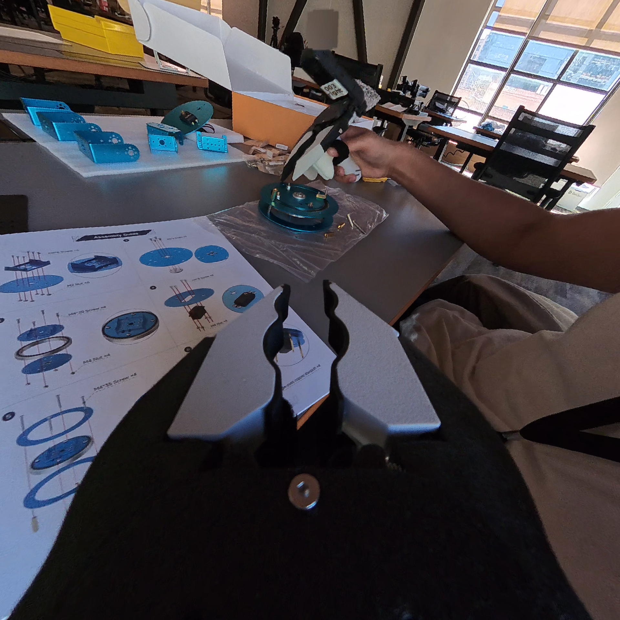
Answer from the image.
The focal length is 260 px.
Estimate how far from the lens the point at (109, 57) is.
About 105.9 cm.
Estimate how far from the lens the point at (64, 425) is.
About 14.8 cm.
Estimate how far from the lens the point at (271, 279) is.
About 28.5 cm.
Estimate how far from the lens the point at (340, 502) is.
About 4.8 cm.
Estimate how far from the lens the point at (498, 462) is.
About 5.8 cm.
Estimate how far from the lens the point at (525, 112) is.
About 168.0 cm.
